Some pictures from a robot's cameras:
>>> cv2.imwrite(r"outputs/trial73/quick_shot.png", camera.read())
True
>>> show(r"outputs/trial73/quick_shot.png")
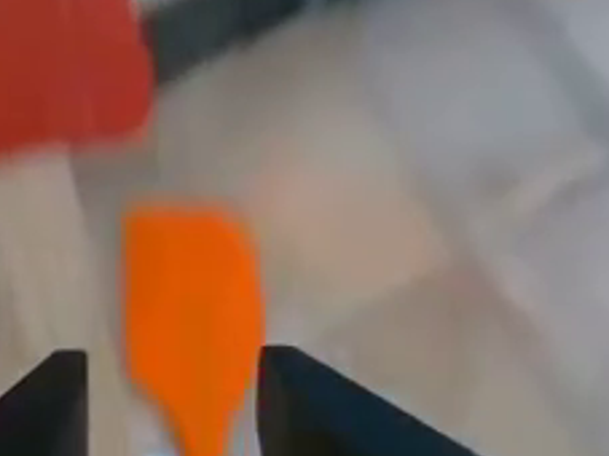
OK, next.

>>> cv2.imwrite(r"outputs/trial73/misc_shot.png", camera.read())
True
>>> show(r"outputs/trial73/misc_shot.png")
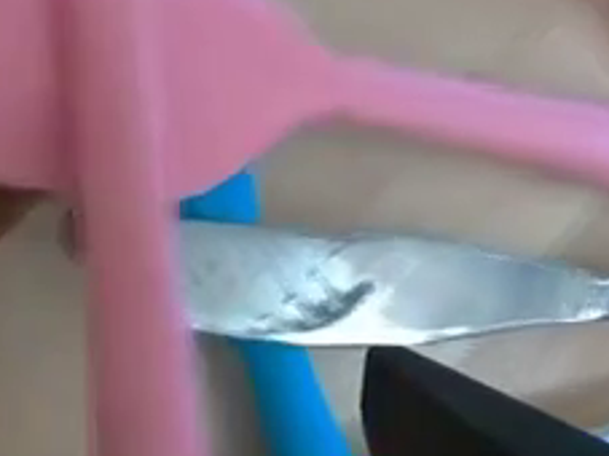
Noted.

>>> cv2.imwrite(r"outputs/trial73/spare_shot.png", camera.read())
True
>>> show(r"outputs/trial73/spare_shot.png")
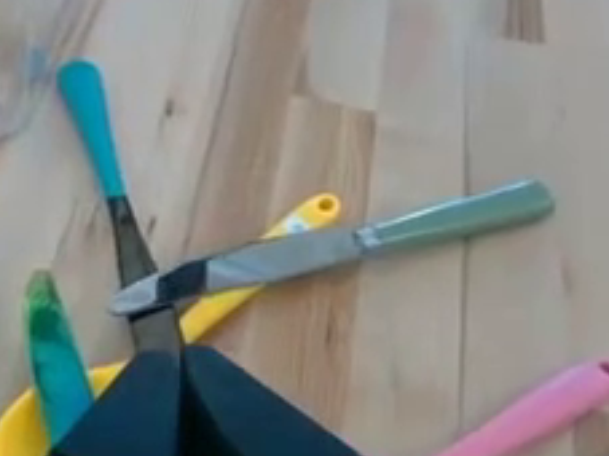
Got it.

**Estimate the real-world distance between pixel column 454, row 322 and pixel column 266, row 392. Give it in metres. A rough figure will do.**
0.30 m

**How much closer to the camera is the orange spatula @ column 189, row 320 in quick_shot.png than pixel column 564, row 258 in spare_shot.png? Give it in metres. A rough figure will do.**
0.19 m

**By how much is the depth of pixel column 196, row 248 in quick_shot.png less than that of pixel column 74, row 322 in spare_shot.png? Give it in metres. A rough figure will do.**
0.10 m

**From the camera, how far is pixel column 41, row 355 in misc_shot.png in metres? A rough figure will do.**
0.13 m

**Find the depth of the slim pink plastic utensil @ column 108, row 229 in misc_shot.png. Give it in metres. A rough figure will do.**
0.10 m

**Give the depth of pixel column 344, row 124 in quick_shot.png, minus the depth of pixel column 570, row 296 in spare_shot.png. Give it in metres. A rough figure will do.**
-0.13 m

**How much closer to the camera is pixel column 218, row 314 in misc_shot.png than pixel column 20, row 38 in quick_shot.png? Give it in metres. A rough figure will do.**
0.02 m

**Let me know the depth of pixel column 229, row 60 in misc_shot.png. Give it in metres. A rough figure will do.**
0.12 m

